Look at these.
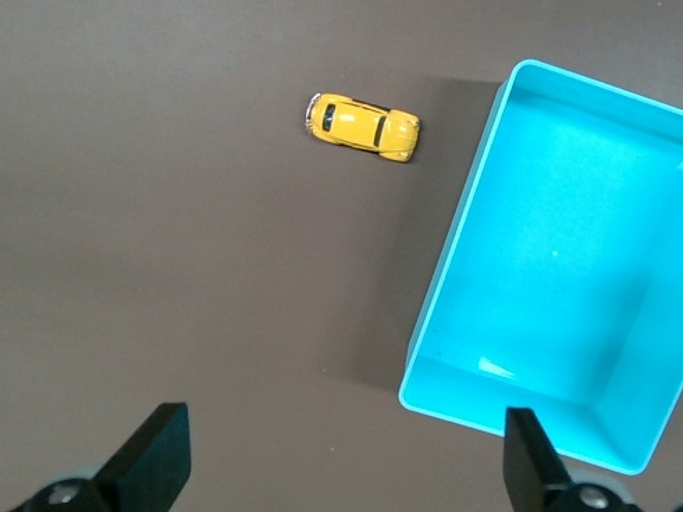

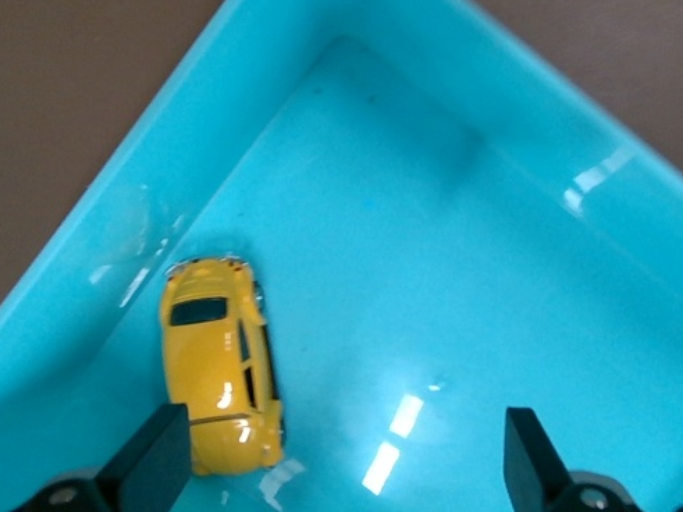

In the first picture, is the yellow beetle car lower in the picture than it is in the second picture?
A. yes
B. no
B. no
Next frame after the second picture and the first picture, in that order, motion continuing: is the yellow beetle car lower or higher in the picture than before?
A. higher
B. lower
A. higher
